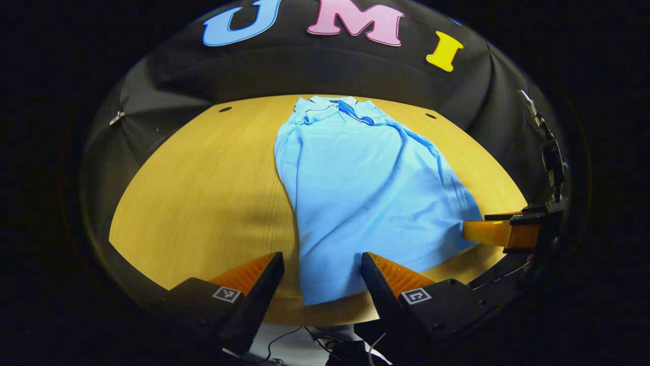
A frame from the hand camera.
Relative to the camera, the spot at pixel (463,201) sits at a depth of 18.4 centimetres.
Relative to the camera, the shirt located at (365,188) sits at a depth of 20.5 centimetres.
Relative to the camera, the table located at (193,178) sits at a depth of 20.8 centimetres.
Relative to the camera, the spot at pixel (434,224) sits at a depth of 16.6 centimetres.
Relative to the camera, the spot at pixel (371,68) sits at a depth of 43.6 centimetres.
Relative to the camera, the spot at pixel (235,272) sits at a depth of 9.0 centimetres.
